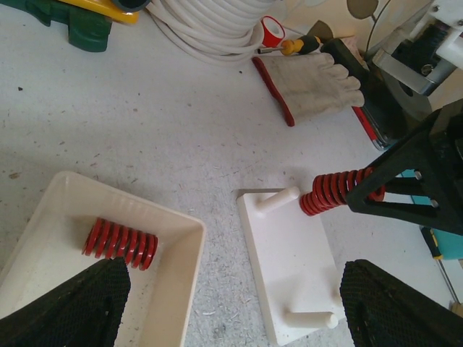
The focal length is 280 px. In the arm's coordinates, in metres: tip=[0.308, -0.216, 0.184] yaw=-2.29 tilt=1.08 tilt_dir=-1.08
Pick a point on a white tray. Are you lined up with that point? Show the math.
White tray: at (47, 256)
Going straight down, the gripper lands at: (120, 311)
Offset right in the picture: about -0.062 m
Offset up in the picture: about 0.034 m
Picture right, in the arm's axes = (cos(yaw), sin(yaw)) = (cos(-2.29), sin(-2.29)) = (-0.659, -0.752)
Picture up, in the arm's axes = (-sin(yaw), cos(yaw)) = (0.752, -0.659)
Move = offset right * picture right + offset up * picture up = -0.062 * (-0.659, -0.752) + 0.034 * (0.752, -0.659) = (0.066, 0.024) m
New position = tip + move = (0.308, -0.216) + (0.066, 0.024) = (0.374, -0.192) m
Length of the move = sqrt(0.066^2 + 0.024^2) = 0.070 m
Lined up (within 0.02 m)? 0.070 >= 0.02, so no
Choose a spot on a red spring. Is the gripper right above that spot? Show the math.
Red spring: at (111, 238)
Going straight down, the gripper lands at: (120, 311)
Offset right in the picture: about -0.024 m
Offset up in the picture: about 0.047 m
Picture right, in the arm's axes = (cos(yaw), sin(yaw)) = (cos(-2.29), sin(-2.29)) = (-0.659, -0.752)
Picture up, in the arm's axes = (-sin(yaw), cos(yaw)) = (0.752, -0.659)
Move = offset right * picture right + offset up * picture up = -0.024 * (-0.659, -0.752) + 0.047 * (0.752, -0.659) = (0.051, -0.013) m
New position = tip + move = (0.308, -0.216) + (0.051, -0.013) = (0.359, -0.229) m
Length of the move = sqrt(0.051^2 + (-0.013)^2) = 0.053 m
Lined up (within 0.02 m)? 0.053 >= 0.02, so no
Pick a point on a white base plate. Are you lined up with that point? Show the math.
White base plate: at (296, 276)
Going straight down, the gripper lands at: (120, 311)
Offset right in the picture: about 0.179 m
Offset up in the picture: about 0.043 m
Picture right, in the arm's axes = (cos(yaw), sin(yaw)) = (cos(-2.29), sin(-2.29)) = (-0.659, -0.752)
Picture up, in the arm's axes = (-sin(yaw), cos(yaw)) = (0.752, -0.659)
Move = offset right * picture right + offset up * picture up = 0.179 * (-0.659, -0.752) + 0.043 * (0.752, -0.659) = (-0.086, -0.163) m
New position = tip + move = (0.308, -0.216) + (-0.086, -0.163) = (0.222, -0.379) m
Length of the move = sqrt((-0.086)^2 + (-0.163)^2) = 0.184 m
Lined up (within 0.02 m)? 0.184 >= 0.02, so no
